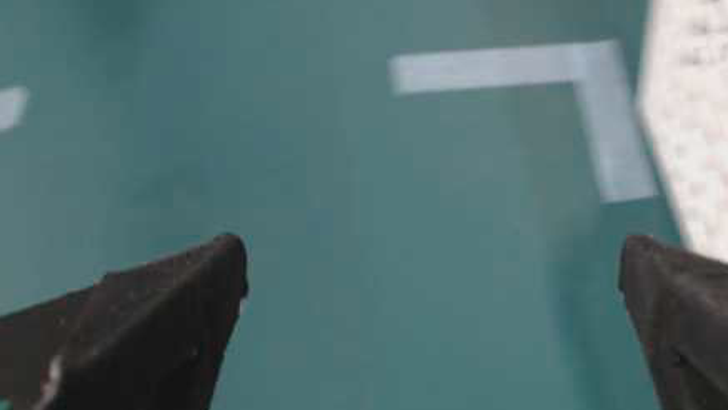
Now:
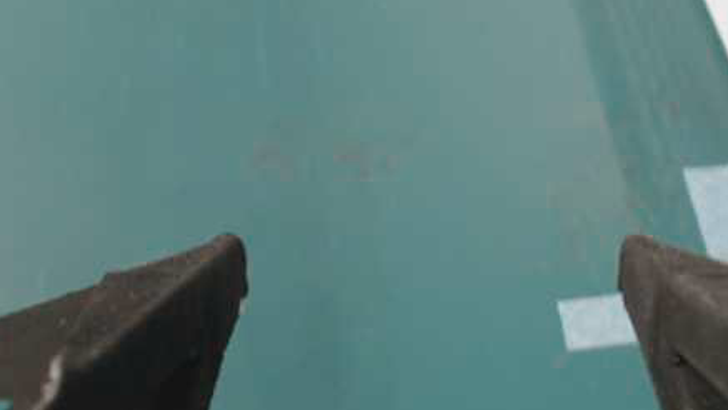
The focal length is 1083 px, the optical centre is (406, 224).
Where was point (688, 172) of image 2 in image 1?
out of view
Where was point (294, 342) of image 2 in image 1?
out of view
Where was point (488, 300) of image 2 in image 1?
out of view
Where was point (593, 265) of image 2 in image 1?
out of view
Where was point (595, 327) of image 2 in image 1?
out of view
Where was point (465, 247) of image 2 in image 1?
out of view
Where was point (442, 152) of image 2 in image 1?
out of view
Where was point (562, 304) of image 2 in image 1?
out of view
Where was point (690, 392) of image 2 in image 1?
on the gripper
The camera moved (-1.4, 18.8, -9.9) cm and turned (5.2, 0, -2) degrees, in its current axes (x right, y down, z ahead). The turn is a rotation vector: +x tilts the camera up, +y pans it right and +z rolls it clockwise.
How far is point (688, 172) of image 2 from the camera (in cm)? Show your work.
Same point in image 1: out of view, so can't triangulate
Depth ≈ 38.5 cm
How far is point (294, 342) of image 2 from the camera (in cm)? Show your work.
Same point in image 1: out of view, so can't triangulate
Depth ≈ 34.0 cm
